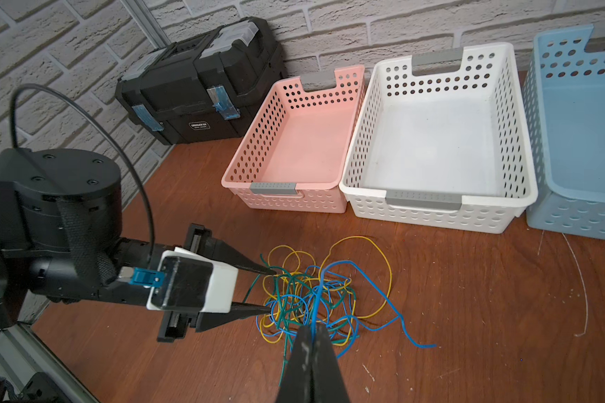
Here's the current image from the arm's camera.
1. For the blue basket near (591, 95), the stationary target, which direction must the toolbox near (194, 89) be moved horizontally in the image?
right
2. For the pink basket near (285, 168) to reach the blue basket near (591, 95), which vertical direction in the image does it need to move?
up
3. When the white basket near (439, 167) is moved to the blue basket near (591, 95), does it go right or left in the photo?
right
4. What is the camera-frame offset (left/right, up/down, forward/back) of the toolbox near (194, 89) relative to the pink basket near (285, 168)? [cm] A rough figure will do.
20 cm to the left / 16 cm up / 3 cm forward
